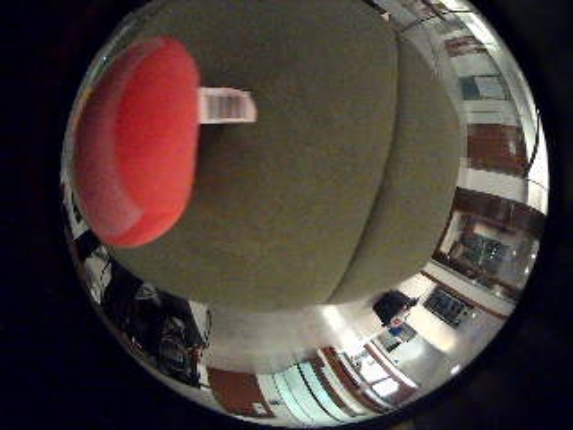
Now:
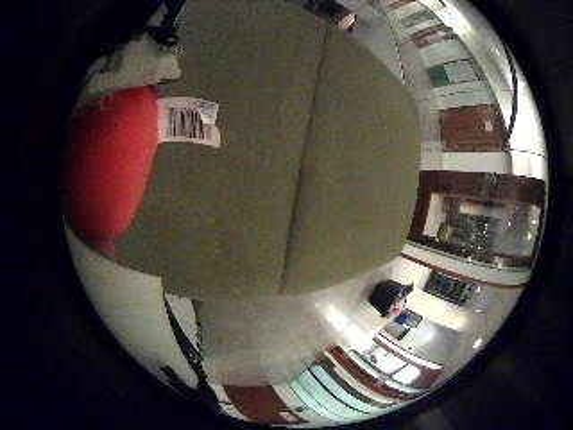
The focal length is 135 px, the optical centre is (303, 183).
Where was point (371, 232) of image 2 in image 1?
[413, 247]
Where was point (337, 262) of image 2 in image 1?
[381, 275]
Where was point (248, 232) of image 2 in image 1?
[319, 248]
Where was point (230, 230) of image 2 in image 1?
[301, 246]
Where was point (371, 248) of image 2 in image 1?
[408, 262]
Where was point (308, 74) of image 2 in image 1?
[390, 78]
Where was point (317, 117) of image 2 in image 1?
[399, 127]
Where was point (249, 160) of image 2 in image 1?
[338, 168]
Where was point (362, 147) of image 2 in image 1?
[425, 164]
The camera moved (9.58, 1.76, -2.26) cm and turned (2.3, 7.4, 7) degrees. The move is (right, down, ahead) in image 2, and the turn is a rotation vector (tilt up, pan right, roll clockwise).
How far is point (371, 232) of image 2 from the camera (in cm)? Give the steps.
Match in image 1: (413, 247)
Lens distortion: too large to triangulate
Estimated depth ≈ 33.2 cm
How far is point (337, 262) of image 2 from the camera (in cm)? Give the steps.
Match in image 1: (381, 275)
Lens distortion: too large to triangulate
Estimated depth ≈ 28.4 cm
